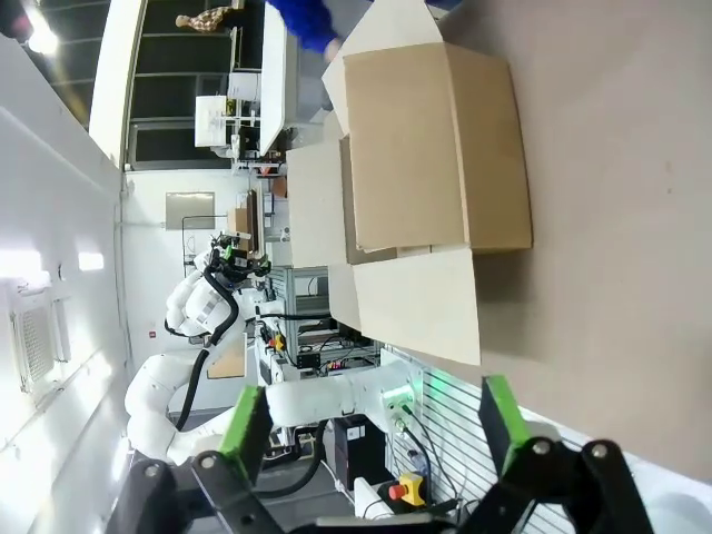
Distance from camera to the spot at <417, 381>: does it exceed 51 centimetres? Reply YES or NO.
YES

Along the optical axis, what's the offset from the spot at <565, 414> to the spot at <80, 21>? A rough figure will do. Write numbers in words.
three hundred fifty-three centimetres

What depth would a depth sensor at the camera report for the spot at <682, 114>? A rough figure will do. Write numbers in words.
twenty-five centimetres

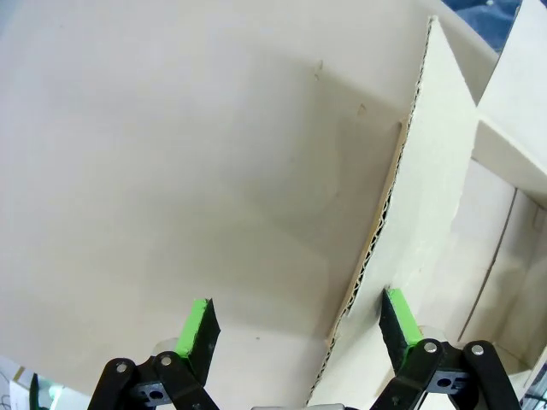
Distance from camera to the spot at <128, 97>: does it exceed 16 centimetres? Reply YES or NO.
YES

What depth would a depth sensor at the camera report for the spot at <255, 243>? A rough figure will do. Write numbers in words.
twenty-eight centimetres

